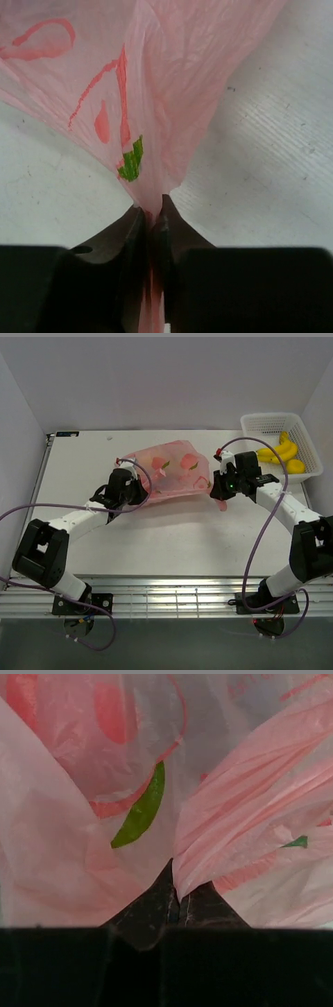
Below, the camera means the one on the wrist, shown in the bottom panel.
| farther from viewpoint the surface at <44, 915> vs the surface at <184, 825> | the surface at <44, 915> |
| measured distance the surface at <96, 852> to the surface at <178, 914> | 103 mm |
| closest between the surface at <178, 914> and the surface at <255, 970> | the surface at <255, 970> |
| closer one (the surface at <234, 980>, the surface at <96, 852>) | the surface at <234, 980> |
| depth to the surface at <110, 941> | 42 mm |
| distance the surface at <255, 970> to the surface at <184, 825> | 94 mm |
